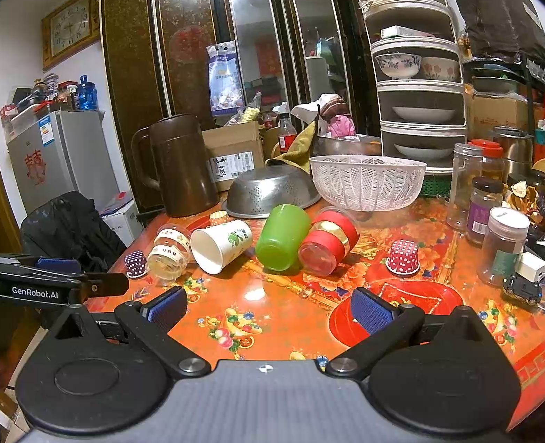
Question: How far off is the green plastic cup from whoever took this picture, in inches?
Answer: ~13.5 inches

Question: Let me know the depth of the point at (x=362, y=313). I need it in inches.
Answer: ~4.5 inches

Question: The white paper cup is how far from the camera, in inches?
Answer: ~13.8 inches

Question: How far is the point at (x=99, y=411) from where the picture was taken, in inches?
Answer: ~1.2 inches

